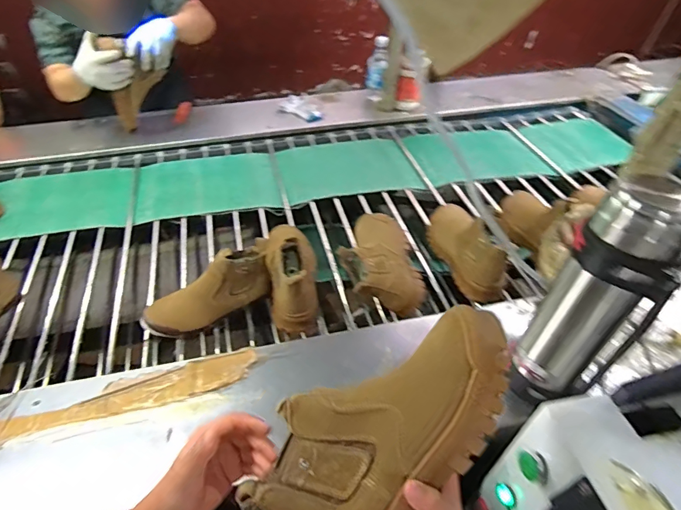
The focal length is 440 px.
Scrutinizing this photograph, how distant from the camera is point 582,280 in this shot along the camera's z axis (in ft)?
2.088

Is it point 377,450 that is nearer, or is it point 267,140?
point 377,450

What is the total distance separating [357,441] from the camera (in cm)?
40.3

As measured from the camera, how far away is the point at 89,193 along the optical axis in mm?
1165

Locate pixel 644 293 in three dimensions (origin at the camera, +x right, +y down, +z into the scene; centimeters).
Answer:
(37.6, 4.8, 58.4)

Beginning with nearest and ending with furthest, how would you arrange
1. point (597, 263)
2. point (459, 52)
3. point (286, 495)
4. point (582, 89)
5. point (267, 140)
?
point (286, 495) → point (459, 52) → point (597, 263) → point (267, 140) → point (582, 89)

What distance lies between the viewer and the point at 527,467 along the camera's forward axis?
2.076 feet

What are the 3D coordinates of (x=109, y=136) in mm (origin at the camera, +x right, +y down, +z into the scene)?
(-724, -372, 1308)

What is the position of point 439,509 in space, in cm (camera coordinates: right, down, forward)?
(8.3, 21.9, 38.5)

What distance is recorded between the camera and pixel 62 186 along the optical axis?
1161mm

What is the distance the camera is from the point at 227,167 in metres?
1.291

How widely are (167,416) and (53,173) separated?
880 millimetres

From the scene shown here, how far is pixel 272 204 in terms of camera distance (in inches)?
46.08

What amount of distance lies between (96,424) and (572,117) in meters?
1.717

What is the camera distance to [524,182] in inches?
50.86

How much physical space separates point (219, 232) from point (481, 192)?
849mm

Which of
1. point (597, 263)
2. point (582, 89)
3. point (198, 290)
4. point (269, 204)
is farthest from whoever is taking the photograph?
point (582, 89)

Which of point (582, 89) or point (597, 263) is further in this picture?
point (582, 89)

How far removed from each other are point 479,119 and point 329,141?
22.91 inches

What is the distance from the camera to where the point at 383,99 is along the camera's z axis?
4.926 feet

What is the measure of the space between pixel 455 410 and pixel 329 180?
3.091ft

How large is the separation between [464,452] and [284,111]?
131.0 cm

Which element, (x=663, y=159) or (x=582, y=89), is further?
(x=582, y=89)
